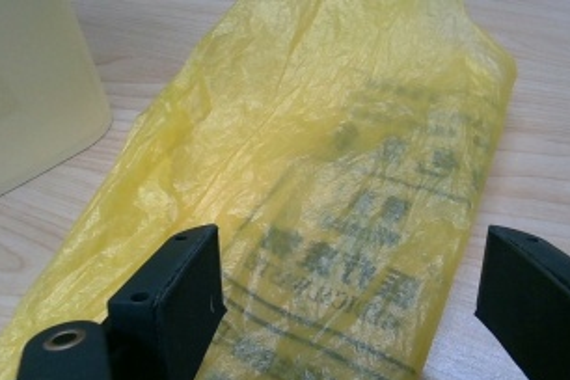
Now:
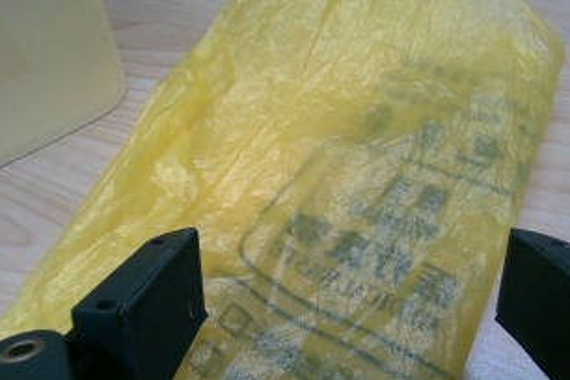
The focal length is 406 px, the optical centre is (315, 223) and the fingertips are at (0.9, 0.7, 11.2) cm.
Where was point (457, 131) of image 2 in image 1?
[416, 146]
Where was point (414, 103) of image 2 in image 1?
[377, 121]
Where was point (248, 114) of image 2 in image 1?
[224, 139]
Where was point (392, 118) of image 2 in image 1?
[356, 136]
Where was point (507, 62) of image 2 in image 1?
[461, 80]
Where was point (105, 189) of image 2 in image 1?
[92, 214]
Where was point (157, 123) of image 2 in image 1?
[139, 152]
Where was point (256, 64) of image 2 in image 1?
[230, 92]
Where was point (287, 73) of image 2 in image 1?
[260, 99]
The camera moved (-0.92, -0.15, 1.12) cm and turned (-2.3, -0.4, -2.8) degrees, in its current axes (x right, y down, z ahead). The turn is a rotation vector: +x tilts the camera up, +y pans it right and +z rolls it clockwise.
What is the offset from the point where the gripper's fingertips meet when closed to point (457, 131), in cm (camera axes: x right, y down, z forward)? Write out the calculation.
Same point in image 1: (416, 146)
Lens distortion: small
Corrected for the turn = (416, 146) rotated by (2.3, 0.4, 2.8) degrees = (424, 134)
Parallax in x = 424 − 457 = -33 px
Pixels from centre = 424 − 315 = 109 px
Depth = (focal length × move right − pixels from centre × move ahead) ÷ parallax = (406 × (-0.92) − 109 × 1.12) ÷ (-33) = (-373.52 − 122.08) ÷ (-33) = -495.6 ÷ (-33) = 15.0 cm
Right of the camera = (x − centre x) × depth ÷ focal length = (457 − 315) × 15.0 ÷ 406 = 5.2 cm
Down from the camera = (y − centre y) × depth ÷ focal length = (131 − 223) × 15.0 ÷ 406 = -3.4 cm
From the fingertips = (right, down, depth) − fingertips = (5.2, -3.4, 15.0) − (0.9, 0.7, 11.2) = (4.3, -4.1, 3.8) cm
Between the fingers? no
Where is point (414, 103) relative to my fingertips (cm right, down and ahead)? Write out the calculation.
Same point in image 1: (377, 121)
Lens distortion: small
Corrected for the turn = (377, 121) rotated by (2.3, 0.4, 2.8) degrees = (386, 107)
Parallax in x = 386 − 414 = -28 px
Pixels from centre = 386 − 315 = 71 px
Depth = (focal length × move right − pixels from centre × move ahead) ÷ parallax = (406 × (-0.92) − 71 × 1.12) ÷ (-28) = (-373.52 − 79.52) ÷ (-28) = -453.04 ÷ (-28) = 16.2 cm
Right of the camera = (x − centre x) × depth ÷ focal length = (414 − 315) × 16.2 ÷ 406 = 4.0 cm
Down from the camera = (y − centre y) × depth ÷ focal length = (103 − 223) × 16.2 ÷ 406 = -4.8 cm
From the fingertips = (right, down, depth) − fingertips = (4.0, -4.8, 16.2) − (0.9, 0.7, 11.2) = (3.1, -5.5, 5.0) cm
Between the fingers? no
